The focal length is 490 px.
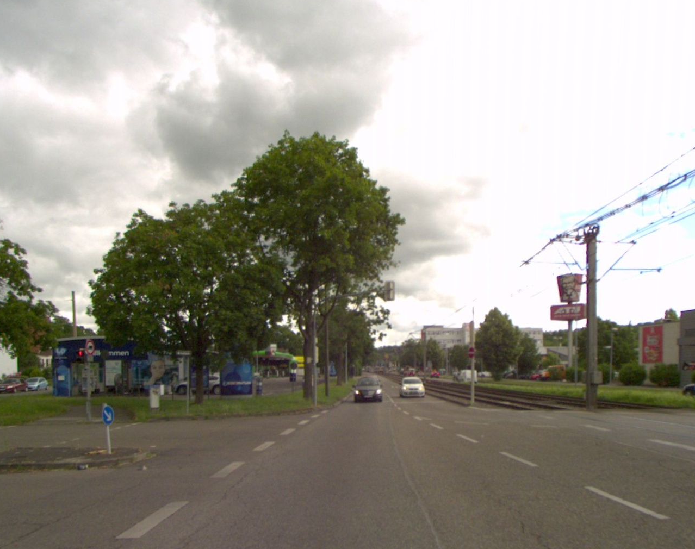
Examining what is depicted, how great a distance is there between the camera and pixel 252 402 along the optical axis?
26089 mm

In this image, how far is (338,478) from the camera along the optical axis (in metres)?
7.74

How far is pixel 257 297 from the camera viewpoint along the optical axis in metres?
21.3

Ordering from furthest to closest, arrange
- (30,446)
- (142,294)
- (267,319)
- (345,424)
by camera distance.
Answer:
(267,319) → (142,294) → (345,424) → (30,446)

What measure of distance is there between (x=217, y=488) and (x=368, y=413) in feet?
48.2

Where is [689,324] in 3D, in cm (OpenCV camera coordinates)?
(3454, 502, 4904)

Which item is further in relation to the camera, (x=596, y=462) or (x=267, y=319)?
(x=267, y=319)

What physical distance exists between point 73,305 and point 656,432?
43.3 metres

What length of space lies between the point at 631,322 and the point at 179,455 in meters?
68.9

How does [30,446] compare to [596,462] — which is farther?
[30,446]

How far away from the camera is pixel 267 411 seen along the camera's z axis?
71.3 feet

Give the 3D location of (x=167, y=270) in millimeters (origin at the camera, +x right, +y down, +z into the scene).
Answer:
(-7073, -48, 20166)

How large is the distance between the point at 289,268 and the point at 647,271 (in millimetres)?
16572

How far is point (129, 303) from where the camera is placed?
21.9 meters

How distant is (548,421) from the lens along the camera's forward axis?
1537 centimetres

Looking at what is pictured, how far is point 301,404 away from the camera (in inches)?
1021

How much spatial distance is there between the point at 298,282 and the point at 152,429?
1471 centimetres

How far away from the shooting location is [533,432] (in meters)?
12.8

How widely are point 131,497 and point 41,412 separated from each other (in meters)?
17.2

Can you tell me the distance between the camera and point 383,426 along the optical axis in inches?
632

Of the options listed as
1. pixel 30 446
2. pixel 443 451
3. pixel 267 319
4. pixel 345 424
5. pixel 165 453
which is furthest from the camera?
pixel 267 319

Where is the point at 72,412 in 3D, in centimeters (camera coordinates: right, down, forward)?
(-1278, 638, 2249)

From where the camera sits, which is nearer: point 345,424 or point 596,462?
point 596,462
